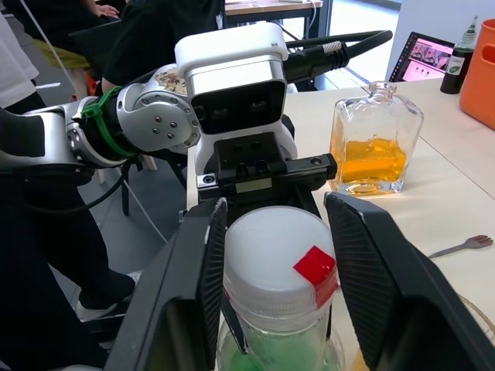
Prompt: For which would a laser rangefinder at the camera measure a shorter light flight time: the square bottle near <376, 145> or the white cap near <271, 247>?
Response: The white cap

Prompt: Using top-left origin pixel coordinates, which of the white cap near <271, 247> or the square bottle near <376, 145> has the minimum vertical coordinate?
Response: The square bottle

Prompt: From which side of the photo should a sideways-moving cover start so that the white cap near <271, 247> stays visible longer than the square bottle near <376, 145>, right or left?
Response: Right

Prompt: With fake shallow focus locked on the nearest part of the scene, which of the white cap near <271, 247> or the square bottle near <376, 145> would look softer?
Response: The square bottle

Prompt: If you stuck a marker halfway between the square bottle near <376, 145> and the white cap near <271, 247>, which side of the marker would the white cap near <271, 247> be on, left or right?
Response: Left

